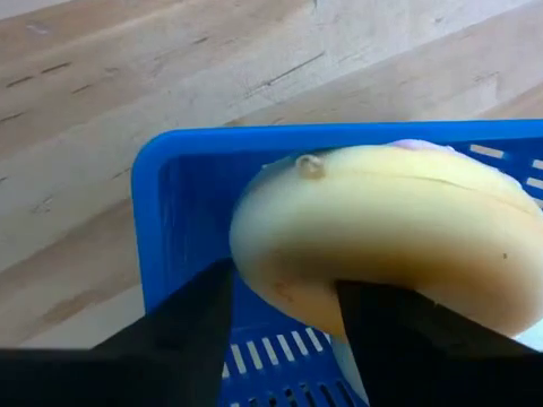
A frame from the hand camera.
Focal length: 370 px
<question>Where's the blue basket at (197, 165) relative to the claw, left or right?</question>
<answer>left</answer>
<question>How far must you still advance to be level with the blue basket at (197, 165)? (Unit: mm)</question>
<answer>22</answer>
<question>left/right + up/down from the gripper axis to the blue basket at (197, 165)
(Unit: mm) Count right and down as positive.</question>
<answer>(-29, -27)</answer>
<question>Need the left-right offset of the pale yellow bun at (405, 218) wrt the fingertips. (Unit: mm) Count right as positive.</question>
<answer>20</answer>
